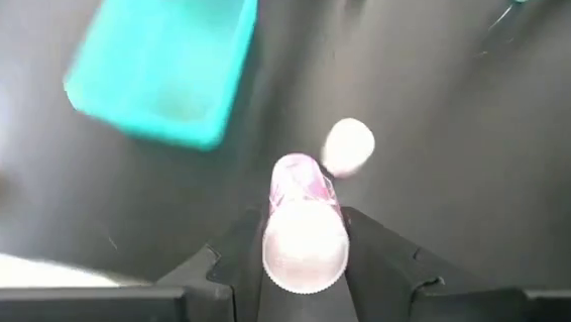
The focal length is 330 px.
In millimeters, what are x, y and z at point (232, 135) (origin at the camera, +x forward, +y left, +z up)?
(322, 53, 25)

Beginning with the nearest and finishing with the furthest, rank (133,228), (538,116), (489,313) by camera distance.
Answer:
(489,313)
(133,228)
(538,116)

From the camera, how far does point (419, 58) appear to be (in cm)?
35.2

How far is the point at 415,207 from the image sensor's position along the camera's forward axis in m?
0.31

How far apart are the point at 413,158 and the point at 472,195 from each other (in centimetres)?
6.3

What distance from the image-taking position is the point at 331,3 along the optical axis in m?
0.37

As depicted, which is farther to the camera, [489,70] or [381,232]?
[489,70]

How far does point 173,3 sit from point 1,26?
20.0 cm

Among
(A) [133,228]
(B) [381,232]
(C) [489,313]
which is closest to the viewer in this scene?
(C) [489,313]

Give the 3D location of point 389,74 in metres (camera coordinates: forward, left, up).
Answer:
(0.346, -0.109, 0.091)

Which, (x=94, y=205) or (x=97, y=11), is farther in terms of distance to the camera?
(x=97, y=11)

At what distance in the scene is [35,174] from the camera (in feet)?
1.01

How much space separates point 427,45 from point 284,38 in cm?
15.4

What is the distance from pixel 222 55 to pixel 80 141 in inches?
6.68

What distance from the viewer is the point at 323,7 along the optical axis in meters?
0.37

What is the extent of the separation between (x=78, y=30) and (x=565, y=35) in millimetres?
538

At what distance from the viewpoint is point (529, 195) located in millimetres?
312

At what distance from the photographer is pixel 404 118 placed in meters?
0.33

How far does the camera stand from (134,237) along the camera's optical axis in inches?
11.49

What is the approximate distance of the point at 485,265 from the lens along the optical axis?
292 millimetres

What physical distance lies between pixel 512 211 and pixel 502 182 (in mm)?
28

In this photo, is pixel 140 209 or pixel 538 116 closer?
pixel 140 209

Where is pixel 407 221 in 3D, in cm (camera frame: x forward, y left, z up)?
(30.2, -11.1, -5.5)
